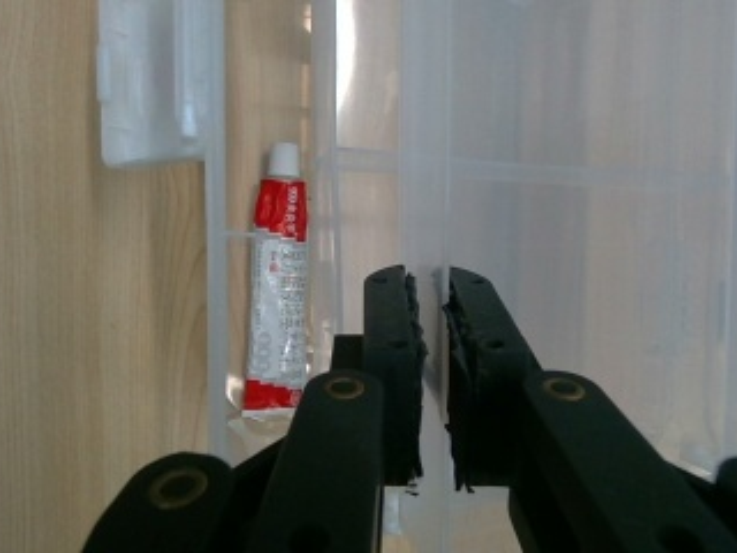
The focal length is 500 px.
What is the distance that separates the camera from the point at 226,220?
25.0 cm

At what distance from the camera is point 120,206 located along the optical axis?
235 mm

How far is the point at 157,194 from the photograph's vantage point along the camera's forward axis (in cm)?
24.0

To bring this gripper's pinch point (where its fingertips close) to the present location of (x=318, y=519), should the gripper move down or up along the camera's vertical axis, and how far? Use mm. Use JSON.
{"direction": "down", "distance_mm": 18}

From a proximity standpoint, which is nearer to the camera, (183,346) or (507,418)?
(507,418)

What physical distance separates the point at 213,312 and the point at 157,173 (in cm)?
7.1

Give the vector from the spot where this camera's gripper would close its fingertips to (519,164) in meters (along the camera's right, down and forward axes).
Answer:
(0.047, -0.049, 0.079)

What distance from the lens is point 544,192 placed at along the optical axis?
19.3 centimetres

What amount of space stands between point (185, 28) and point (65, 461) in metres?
0.197

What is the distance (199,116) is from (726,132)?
8.29 inches

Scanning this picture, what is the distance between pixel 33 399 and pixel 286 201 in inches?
5.67

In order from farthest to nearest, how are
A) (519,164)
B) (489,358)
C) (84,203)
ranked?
1. (84,203)
2. (519,164)
3. (489,358)

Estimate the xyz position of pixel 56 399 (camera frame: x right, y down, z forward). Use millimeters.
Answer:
(-141, 56, 229)

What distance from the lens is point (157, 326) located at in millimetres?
242

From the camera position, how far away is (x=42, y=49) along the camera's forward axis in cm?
22.2

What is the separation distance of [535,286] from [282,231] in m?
0.118

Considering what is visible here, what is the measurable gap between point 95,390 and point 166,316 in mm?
46

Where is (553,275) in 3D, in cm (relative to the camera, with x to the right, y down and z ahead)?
(7.3, 0.0, 19.4)

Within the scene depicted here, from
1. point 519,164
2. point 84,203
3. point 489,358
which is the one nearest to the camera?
point 489,358

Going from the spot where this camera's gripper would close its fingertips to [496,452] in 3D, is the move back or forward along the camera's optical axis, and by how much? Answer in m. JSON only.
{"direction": "back", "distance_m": 0.034}

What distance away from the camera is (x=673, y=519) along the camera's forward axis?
4.9 cm

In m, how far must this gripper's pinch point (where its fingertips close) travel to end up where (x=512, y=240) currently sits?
0.093

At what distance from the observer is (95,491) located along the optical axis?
9.27 inches

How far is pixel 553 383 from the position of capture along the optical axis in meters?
0.072

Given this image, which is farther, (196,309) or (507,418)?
(196,309)

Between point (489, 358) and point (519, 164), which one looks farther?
point (519, 164)

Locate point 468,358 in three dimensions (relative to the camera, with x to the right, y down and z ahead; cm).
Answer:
(1.6, 1.3, 8.2)
